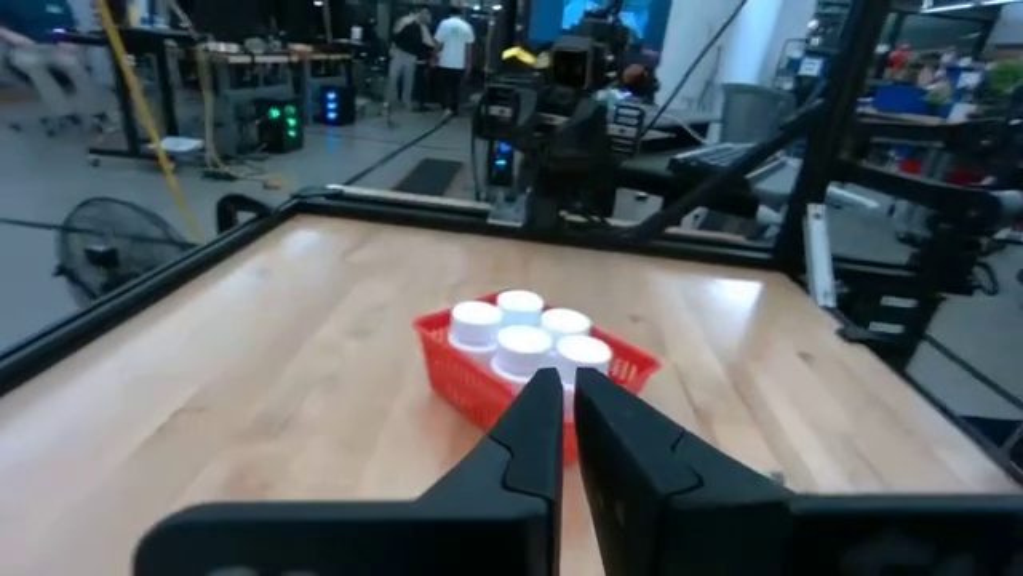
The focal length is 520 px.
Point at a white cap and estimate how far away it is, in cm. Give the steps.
Position in the image: (584, 352)
Edges: (557, 361), (609, 361)
Apparent span = 609 − 557 = 52 px
Actual span ≈ 3.5 cm
Distance from the camera = focal length × actual span ÷ apparent span = 520 × 3.5 ÷ 52 = 35.0 cm
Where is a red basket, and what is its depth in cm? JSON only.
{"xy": [477, 392], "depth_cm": 35.1}
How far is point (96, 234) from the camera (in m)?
1.43
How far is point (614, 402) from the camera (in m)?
0.09
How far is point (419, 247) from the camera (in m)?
0.68
